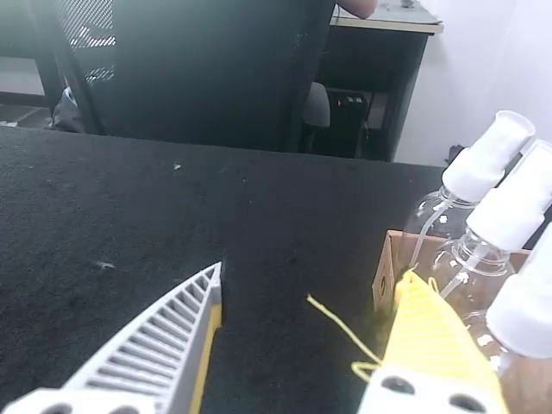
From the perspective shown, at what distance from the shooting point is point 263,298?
301 millimetres

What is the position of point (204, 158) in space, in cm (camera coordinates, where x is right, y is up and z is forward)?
(-7.2, 5.2, 46.3)

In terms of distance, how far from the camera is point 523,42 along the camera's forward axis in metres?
1.230

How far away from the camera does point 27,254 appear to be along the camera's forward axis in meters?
0.317

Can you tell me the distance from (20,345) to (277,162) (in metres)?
0.313

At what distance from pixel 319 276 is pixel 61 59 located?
2.176 ft

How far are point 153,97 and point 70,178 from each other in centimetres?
37.4

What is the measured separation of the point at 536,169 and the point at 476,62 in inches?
60.81

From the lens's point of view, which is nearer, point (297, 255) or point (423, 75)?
point (297, 255)

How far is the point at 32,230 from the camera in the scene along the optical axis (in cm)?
33.9

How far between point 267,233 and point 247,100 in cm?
42.3

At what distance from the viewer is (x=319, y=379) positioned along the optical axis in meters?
0.255

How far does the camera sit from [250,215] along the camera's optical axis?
0.383m

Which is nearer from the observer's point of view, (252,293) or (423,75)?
(252,293)

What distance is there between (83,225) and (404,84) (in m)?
1.510

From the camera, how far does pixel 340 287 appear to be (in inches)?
12.48

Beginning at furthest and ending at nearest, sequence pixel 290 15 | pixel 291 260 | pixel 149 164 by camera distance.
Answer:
pixel 290 15 > pixel 149 164 > pixel 291 260

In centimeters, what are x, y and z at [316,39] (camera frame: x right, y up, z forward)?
(8.9, 28.2, 68.0)

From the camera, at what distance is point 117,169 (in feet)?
1.410

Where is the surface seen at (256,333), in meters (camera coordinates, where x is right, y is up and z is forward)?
(-0.006, -0.092, 0.276)

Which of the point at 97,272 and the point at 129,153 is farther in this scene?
the point at 129,153

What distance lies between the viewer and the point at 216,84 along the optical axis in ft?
2.336

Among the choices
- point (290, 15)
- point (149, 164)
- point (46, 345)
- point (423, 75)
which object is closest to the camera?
point (46, 345)
